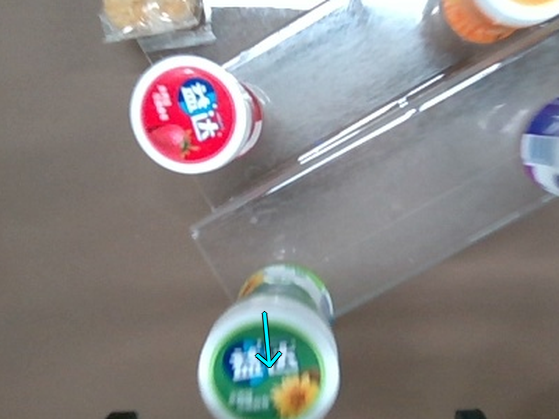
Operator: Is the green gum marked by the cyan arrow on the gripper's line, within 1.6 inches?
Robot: Yes
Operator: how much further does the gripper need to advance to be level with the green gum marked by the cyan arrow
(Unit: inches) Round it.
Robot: Something like 2 inches.
